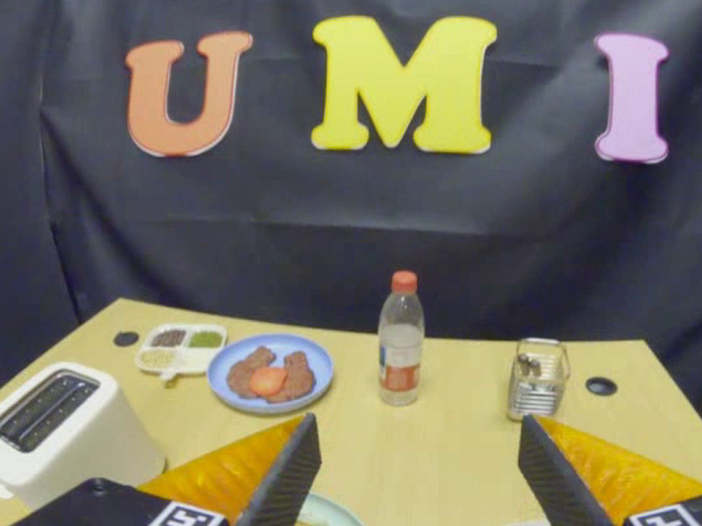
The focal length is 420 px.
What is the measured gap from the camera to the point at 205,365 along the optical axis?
673mm

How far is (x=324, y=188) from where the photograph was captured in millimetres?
869

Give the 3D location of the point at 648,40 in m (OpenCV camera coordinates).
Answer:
(0.585, -0.529, 0.582)

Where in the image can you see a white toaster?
(64, 429)

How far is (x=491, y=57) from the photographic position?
2.292ft

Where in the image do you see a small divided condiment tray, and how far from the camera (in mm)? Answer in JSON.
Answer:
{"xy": [179, 349], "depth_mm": 714}

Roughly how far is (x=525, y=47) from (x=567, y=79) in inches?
4.40

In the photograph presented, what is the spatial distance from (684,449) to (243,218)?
3.138 feet

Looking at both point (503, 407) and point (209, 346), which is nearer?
point (503, 407)

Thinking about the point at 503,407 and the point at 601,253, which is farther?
the point at 601,253

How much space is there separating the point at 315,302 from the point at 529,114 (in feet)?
2.122

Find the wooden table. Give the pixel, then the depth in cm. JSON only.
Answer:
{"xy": [432, 495], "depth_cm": 41.9}

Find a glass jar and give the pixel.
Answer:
(538, 378)

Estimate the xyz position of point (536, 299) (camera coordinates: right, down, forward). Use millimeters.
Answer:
(401, 97, 862)

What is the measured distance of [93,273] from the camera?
3.235ft

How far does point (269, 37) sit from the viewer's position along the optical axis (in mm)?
773

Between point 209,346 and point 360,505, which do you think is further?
point 209,346

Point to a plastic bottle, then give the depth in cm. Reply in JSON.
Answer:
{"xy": [400, 340], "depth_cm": 55.7}

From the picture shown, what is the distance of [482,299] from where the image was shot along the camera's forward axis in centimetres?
88.2

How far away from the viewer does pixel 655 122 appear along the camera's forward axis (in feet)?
2.124

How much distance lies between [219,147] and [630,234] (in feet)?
3.041

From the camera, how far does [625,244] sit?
77.9 cm
